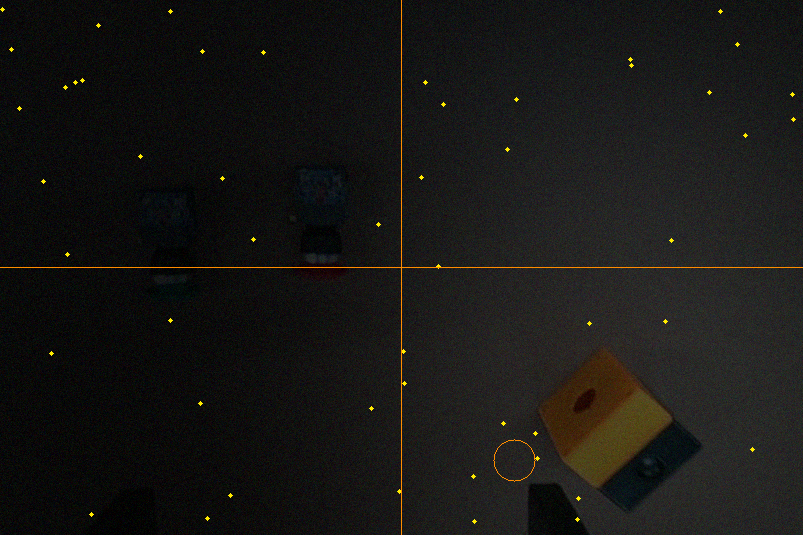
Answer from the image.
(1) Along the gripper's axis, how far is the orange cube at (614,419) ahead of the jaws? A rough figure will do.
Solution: about 245 mm
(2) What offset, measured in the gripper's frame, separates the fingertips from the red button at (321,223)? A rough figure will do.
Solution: left: 30 mm, then up: 57 mm, then forward: 275 mm
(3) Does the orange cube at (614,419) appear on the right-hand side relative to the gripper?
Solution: yes
